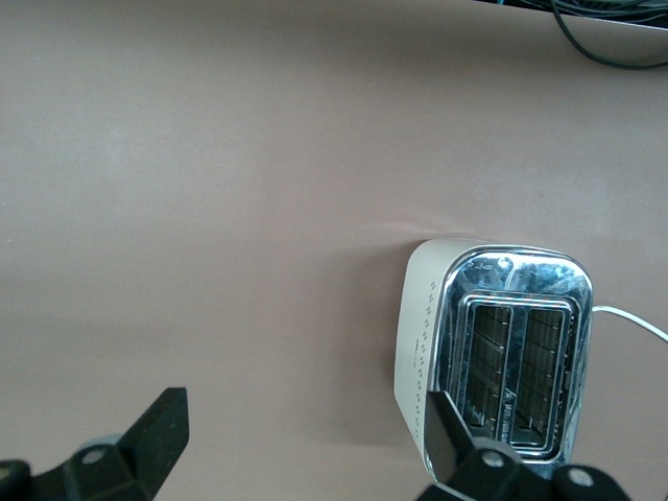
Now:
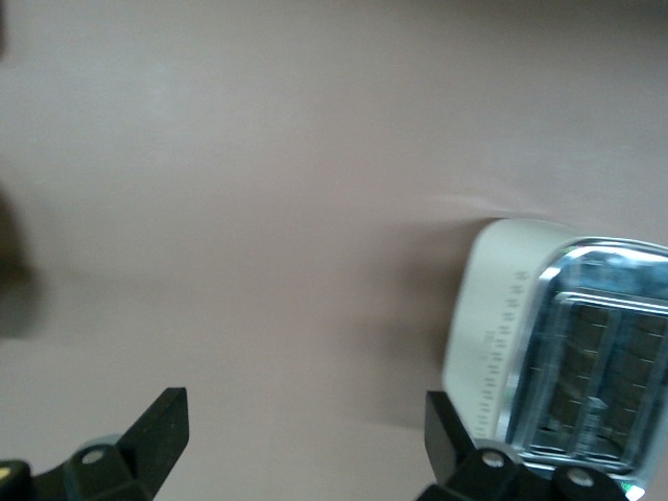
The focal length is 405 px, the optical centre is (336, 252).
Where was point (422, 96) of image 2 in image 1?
[347, 139]
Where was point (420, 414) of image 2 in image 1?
[378, 431]
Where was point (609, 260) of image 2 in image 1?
[498, 264]
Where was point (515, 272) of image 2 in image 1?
[431, 284]
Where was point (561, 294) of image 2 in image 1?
[463, 297]
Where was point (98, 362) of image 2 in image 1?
[68, 405]
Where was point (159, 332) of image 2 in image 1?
[125, 371]
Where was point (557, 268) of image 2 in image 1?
[456, 274]
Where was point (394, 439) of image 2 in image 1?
[356, 458]
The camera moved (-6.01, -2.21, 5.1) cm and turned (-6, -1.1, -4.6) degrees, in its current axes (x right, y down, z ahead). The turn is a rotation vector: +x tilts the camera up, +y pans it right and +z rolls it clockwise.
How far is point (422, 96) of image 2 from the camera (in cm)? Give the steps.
Same point in image 1: (347, 139)
Lens distortion: small
Without the rotation = (347, 139) rotated by (6, 1.1, 4.6) degrees = (366, 93)
Disparity in x = 366 - 422 = -56 px
Pixels from centre = 366 - 336 = 30 px
Depth = (focal length × move right - pixels from centre × move ahead) / disparity = (405 × (-6.01) - 30 × 5.1) / (-56) = (-2434.05 - 153) / (-56) = -2587.05 / (-56) = 46.2 cm
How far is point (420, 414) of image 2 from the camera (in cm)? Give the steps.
Same point in image 1: (378, 431)
Lens distortion: small
Without the rotation = (378, 431) rotated by (6, 1.1, 4.6) degrees = (372, 386)
Disparity in x = 372 - 420 = -48 px
Pixels from centre = 372 - 336 = 36 px
Depth = (focal length × move right - pixels from centre × move ahead) / disparity = (405 × (-6.01) - 36 × 5.1) / (-48) = (-2434.05 - 183.6) / (-48) = -2617.65 / (-48) = 54.5 cm
